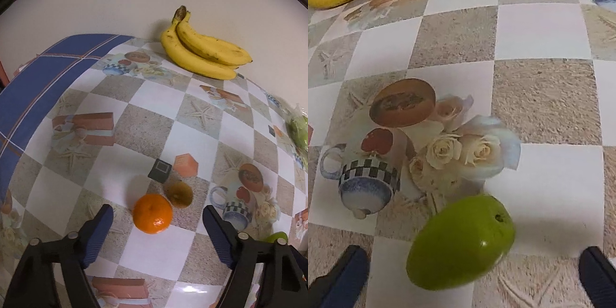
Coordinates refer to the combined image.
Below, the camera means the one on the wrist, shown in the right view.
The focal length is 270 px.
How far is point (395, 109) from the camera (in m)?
0.184
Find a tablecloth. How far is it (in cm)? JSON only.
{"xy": [542, 100], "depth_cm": 15.7}
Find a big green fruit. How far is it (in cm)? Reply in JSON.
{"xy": [460, 242], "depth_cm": 11.2}
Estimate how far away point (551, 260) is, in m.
0.130
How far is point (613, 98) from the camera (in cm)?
14.5
